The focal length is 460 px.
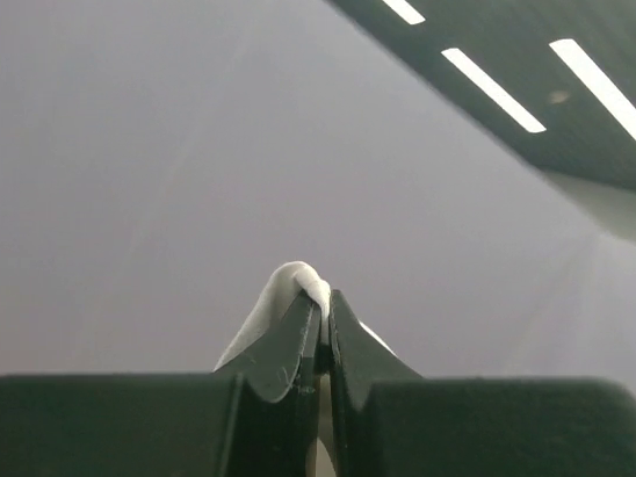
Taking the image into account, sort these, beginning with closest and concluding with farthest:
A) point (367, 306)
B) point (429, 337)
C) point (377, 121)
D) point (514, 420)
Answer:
point (514, 420) → point (377, 121) → point (367, 306) → point (429, 337)

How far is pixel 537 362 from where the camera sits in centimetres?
98.9

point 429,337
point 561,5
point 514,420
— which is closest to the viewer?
point 514,420

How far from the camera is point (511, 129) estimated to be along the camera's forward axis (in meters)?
3.755

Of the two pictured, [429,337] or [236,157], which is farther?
[429,337]

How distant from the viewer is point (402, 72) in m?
0.760

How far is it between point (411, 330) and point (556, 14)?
9.193 ft

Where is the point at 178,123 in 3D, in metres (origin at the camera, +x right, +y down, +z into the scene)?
(-0.204, -0.168, 0.670)

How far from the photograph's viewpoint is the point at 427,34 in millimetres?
3378

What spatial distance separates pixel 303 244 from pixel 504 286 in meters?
0.464

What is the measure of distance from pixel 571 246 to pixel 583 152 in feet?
10.249

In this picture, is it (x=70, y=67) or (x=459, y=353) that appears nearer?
(x=70, y=67)

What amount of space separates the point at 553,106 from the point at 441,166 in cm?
312.9

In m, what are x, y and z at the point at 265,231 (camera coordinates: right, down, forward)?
(-0.087, -0.012, 0.761)

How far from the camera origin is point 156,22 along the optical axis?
0.623 m

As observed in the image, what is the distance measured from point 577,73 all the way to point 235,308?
126.95 inches

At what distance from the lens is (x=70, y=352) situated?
717 mm

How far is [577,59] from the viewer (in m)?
2.989

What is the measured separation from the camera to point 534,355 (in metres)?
0.999

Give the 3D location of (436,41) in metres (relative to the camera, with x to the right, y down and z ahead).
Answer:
(0.896, -1.483, 3.404)

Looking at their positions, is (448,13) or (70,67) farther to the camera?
(448,13)

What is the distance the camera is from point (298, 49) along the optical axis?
27.37 inches

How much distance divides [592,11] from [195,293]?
9.953 ft
